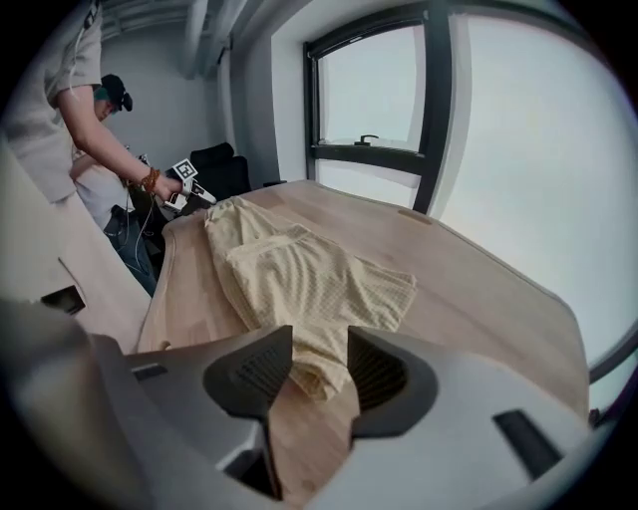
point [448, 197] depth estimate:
592 mm
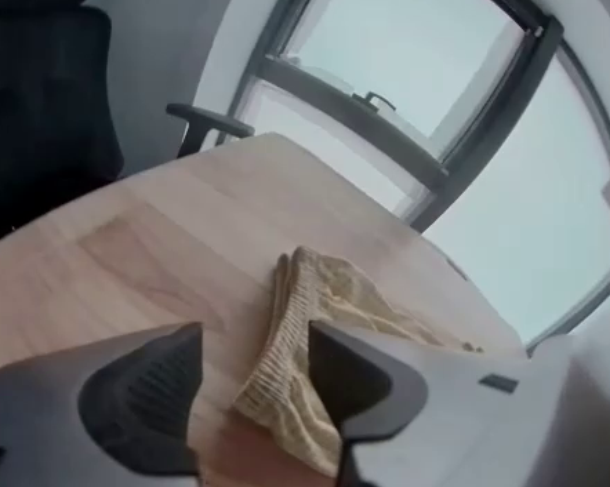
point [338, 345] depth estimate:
82 mm
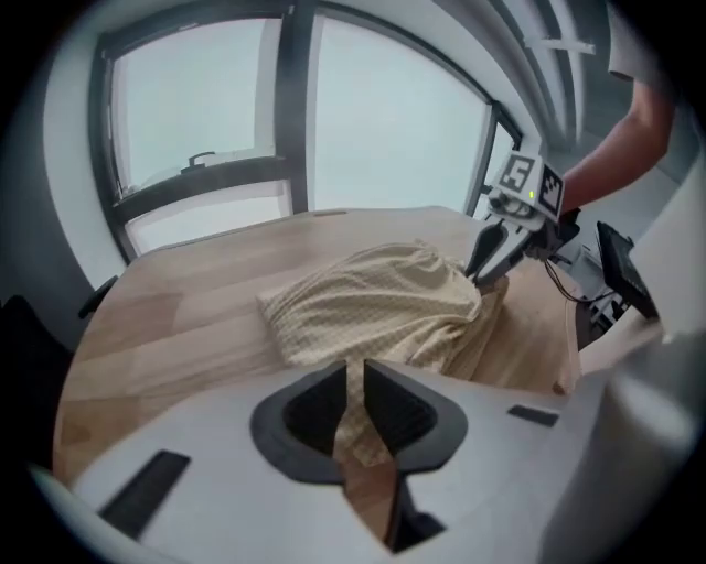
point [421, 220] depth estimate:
561 mm
